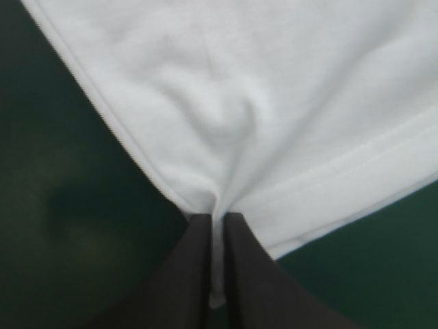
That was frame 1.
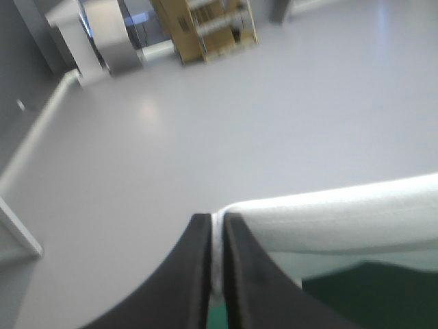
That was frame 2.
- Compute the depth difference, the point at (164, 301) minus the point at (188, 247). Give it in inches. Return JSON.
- {"value_in": -1.0}
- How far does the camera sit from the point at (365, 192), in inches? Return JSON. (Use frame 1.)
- {"value_in": 4.4}
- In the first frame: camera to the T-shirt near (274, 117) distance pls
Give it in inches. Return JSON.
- {"value_in": 4.2}
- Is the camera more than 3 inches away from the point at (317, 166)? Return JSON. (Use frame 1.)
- {"value": true}
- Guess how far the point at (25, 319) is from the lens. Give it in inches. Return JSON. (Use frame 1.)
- {"value_in": 4.5}
